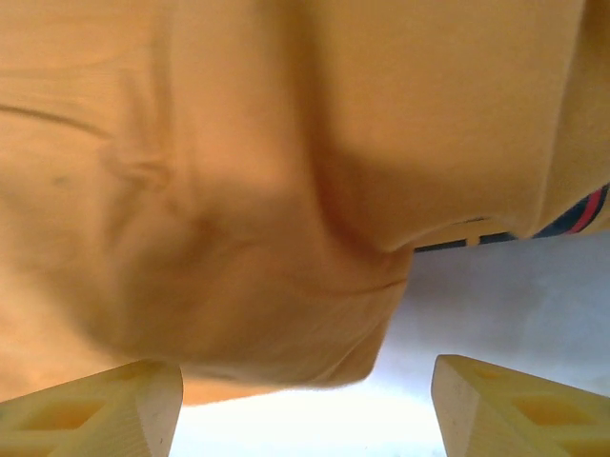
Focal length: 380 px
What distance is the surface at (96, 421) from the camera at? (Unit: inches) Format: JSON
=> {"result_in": 2.4}
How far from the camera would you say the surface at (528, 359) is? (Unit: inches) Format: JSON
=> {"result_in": 4.7}
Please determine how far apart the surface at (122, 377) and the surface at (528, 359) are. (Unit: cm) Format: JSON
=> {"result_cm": 11.8}
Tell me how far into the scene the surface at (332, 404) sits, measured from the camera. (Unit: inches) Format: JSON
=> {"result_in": 5.3}
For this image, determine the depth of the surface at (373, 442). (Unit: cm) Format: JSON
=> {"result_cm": 13.1}
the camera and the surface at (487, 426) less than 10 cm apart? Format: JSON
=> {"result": true}
